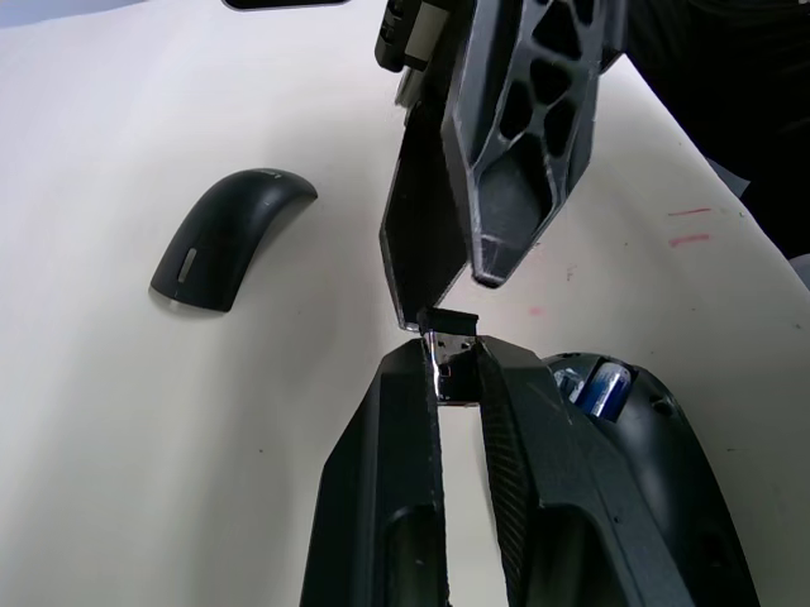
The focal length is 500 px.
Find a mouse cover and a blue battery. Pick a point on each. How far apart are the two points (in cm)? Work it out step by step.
Mouse cover: at (232, 234), depth ≈ 27.0 cm
Blue battery: at (598, 387), depth ≈ 18.1 cm
Offset in the image plane ≈ 17.7 cm
Depth offset = 27.0 − 18.1 = 8.9 cm
Total distance = √(offset in the image plane² + depth offset²) = √(17.7² + 8.9²) = 19.8 cm
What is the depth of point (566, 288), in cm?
24.4
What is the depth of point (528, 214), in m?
0.084
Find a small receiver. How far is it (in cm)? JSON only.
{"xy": [452, 364], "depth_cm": 9.6}
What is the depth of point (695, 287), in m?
0.233
